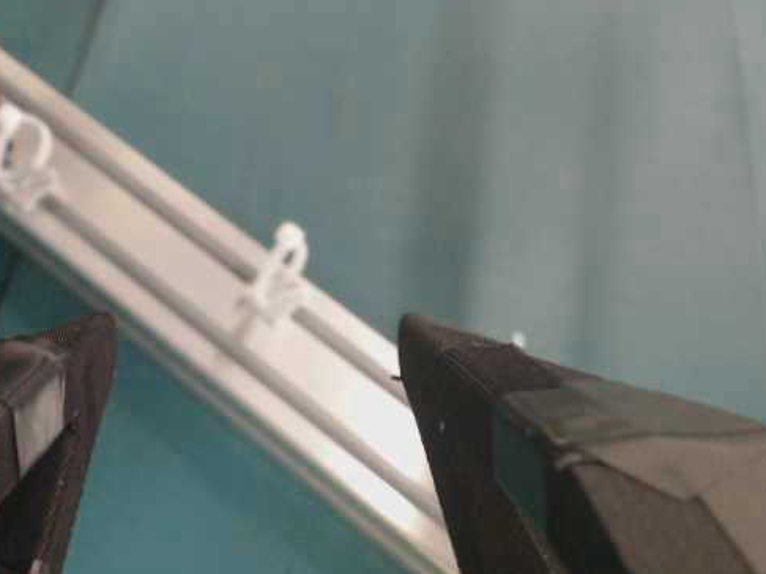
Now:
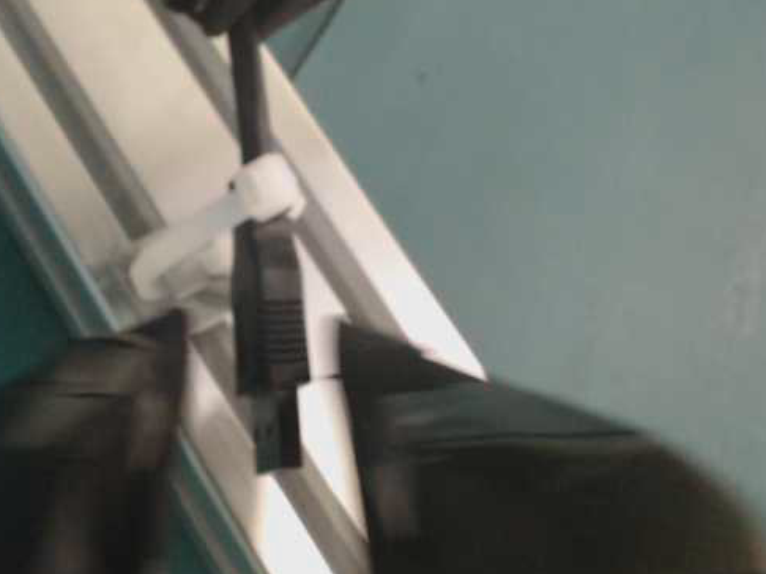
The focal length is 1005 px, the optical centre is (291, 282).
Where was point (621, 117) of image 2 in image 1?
[249, 59]
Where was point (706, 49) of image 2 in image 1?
[292, 11]
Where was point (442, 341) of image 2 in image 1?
[149, 174]
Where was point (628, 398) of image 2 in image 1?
[274, 185]
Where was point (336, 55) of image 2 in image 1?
[91, 79]
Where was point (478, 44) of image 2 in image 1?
[164, 50]
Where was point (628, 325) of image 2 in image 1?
[269, 153]
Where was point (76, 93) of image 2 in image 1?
out of view
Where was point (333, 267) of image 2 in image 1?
[94, 160]
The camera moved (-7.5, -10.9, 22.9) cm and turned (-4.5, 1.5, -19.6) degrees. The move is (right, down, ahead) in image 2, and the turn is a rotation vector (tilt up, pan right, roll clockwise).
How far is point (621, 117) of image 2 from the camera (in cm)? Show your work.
Same point in image 1: (249, 59)
Lens distortion: small
Without the rotation = (249, 59) rotated by (4.5, -1.5, 19.6) degrees = (314, -30)
Parallax in x = 314 − 621 = -307 px
Pixels from centre = 314 − 291 = 23 px
Depth = (focal length × move right − pixels from centre × move ahead) ÷ parallax = (1005 × (-7.5) − 23 × 22.9) ÷ (-307) = (-7537.5 − 526.7) ÷ (-307) = -8064.2 ÷ (-307) = 26.3 cm
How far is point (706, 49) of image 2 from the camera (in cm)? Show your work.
Same point in image 1: (292, 11)
Lens distortion: small
Without the rotation = (292, 11) rotated by (4.5, -1.5, 19.6) degrees = (372, -62)
Parallax in x = 372 − 706 = -334 px
Pixels from centre = 372 − 291 = 81 px
Depth = (focal length × move right − pixels from centre × move ahead) ÷ parallax = (1005 × (-7.5) − 81 × 22.9) ÷ (-334) = (-7537.5 − 1854.9) ÷ (-334) = -9392.4 ÷ (-334) = 28.1 cm
